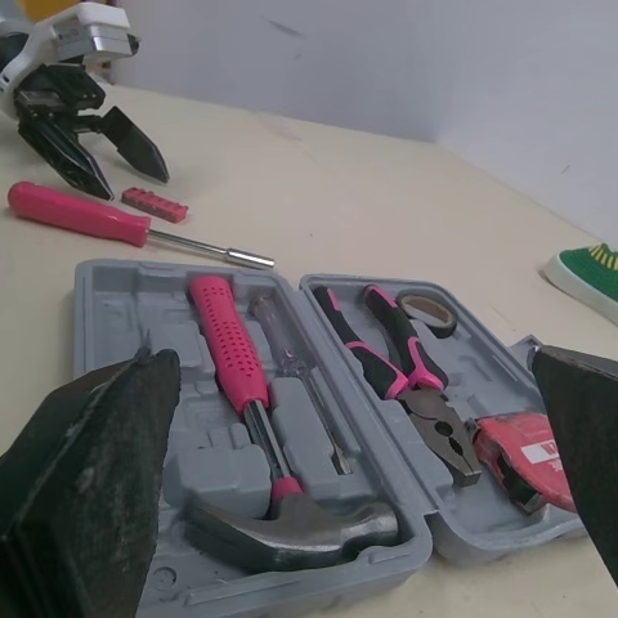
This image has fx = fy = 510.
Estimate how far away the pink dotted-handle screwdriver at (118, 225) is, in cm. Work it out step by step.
Physical size: about 17.4 cm
Edge pixels: (7, 195), (272, 267)
Apparent size = sqrt((272 - 7)^2 + (267 - 195)^2) = 275 px
Distance = focal length * physical size / apparent size = 510 * 17.4 / 275 = 32.3 cm
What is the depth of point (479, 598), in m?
0.193
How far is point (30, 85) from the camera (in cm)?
37.6
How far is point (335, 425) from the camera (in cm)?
23.2
